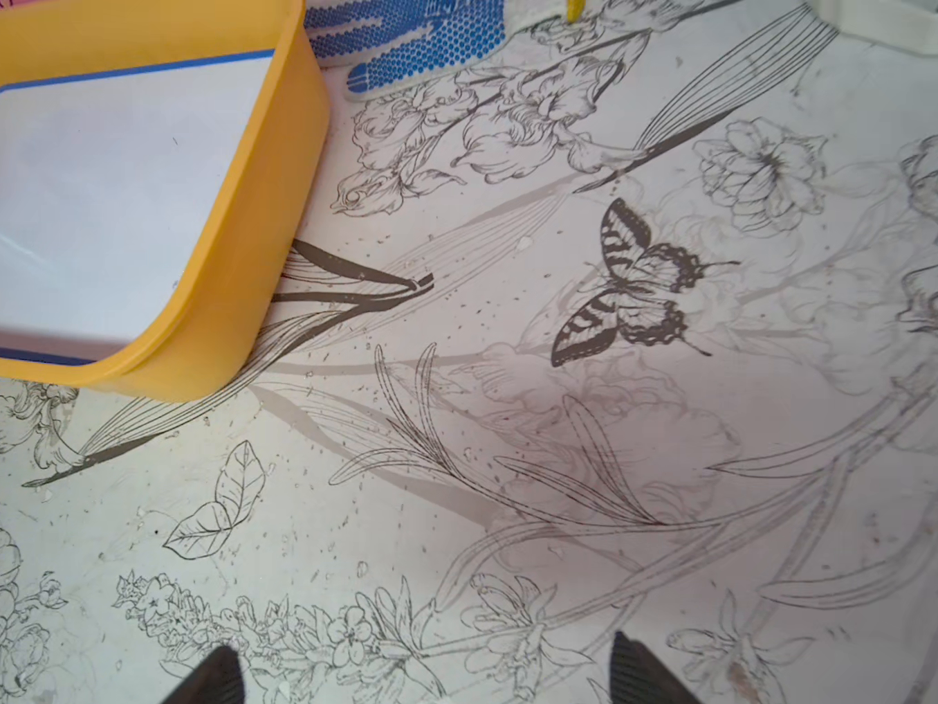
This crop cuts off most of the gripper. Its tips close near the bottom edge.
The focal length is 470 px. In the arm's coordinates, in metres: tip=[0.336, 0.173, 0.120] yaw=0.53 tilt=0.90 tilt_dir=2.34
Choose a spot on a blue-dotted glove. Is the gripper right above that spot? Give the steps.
Blue-dotted glove: at (406, 41)
Spot straight below the gripper: (502, 649)
Offset right in the image ≈ -0.041 m
Offset up in the image ≈ 0.337 m
Image right, in the arm's axes = (cos(yaw), sin(yaw)) = (cos(0.53), sin(0.53)) = (0.863, 0.506)
Image up, in the arm's axes = (-sin(yaw), cos(yaw)) = (-0.506, 0.863)
Move = offset right × image right + offset up × image up = -0.041 × (0.863, 0.506) + 0.337 × (-0.506, 0.863) = (-0.206, 0.270) m
Goal = tip + move = (0.336, 0.173) + (-0.206, 0.270) = (0.130, 0.443) m
Distance to move = √((-0.206)² + 0.270²) = 0.340 m
Lined up (within 0.02 m)? 0.340 ≥ 0.02, so no
